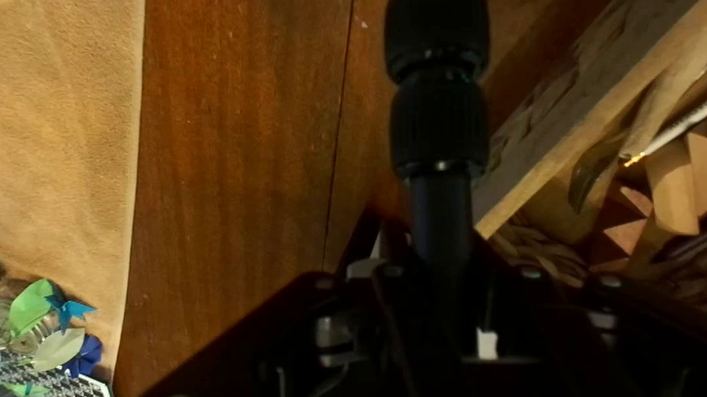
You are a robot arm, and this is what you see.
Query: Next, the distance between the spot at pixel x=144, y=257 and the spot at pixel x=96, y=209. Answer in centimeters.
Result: Estimated: 7.3 centimeters.
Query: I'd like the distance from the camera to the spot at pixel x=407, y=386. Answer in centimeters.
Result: Its depth is about 8.0 centimeters.
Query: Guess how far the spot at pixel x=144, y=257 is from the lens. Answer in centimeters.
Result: The camera is 53.6 centimeters from the spot at pixel x=144, y=257.
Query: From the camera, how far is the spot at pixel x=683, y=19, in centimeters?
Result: Around 20.2 centimeters.
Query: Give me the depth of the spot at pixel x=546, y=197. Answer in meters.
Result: It's roughly 0.373 meters from the lens.
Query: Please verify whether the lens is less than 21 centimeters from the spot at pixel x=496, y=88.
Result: no
